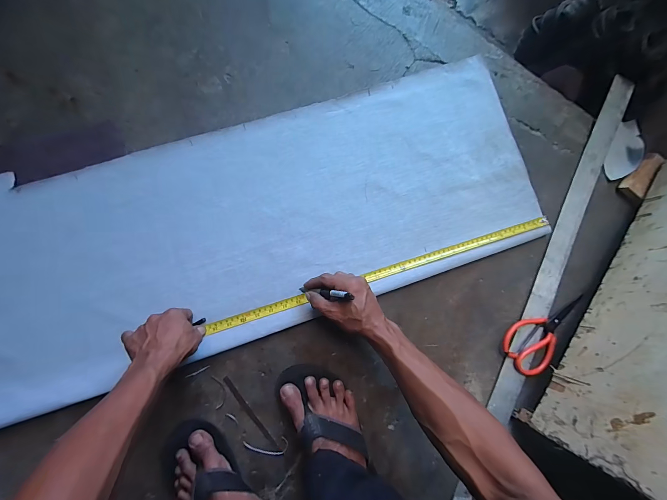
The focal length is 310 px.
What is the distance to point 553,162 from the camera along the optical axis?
611mm

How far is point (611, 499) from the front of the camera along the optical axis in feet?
1.23

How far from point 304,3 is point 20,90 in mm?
532

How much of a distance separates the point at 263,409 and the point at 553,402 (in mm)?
486

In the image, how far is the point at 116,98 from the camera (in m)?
0.54

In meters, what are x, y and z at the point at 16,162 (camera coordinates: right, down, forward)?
(-0.541, -0.150, 0.522)

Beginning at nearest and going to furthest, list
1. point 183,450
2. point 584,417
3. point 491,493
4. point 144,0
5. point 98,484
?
point 98,484, point 491,493, point 584,417, point 183,450, point 144,0

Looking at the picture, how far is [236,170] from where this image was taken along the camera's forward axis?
0.56m

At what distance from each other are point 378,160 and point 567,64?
0.45 metres

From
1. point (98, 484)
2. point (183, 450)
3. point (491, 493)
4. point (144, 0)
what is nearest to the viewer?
point (98, 484)

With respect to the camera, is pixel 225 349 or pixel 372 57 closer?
pixel 225 349

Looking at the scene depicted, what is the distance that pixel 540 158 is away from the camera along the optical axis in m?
0.61

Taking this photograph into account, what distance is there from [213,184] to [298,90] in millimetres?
240

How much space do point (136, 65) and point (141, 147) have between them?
14.7cm

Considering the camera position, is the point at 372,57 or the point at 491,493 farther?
the point at 372,57

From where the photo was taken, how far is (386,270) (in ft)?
1.86

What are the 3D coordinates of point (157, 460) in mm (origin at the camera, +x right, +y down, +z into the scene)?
(-294, 351, 509)

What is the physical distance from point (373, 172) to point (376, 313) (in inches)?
10.52

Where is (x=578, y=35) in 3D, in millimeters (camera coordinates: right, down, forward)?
(483, -423, 603)

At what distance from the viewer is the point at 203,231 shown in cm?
54.9

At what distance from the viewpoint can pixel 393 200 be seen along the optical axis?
1.917 feet

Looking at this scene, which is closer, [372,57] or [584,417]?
[584,417]

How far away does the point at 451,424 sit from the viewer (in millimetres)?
377
